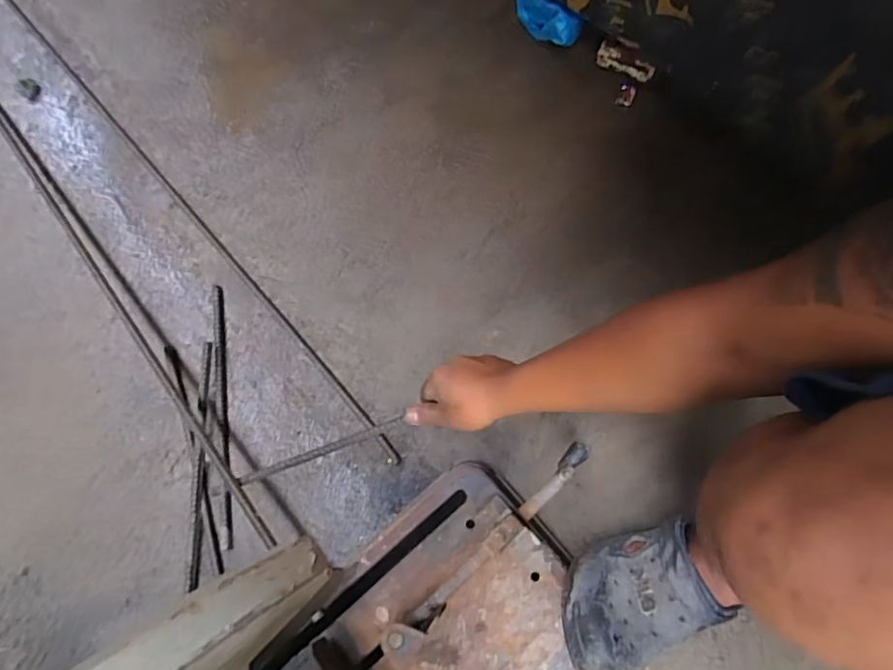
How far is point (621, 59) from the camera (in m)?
0.831
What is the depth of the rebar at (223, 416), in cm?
74.0
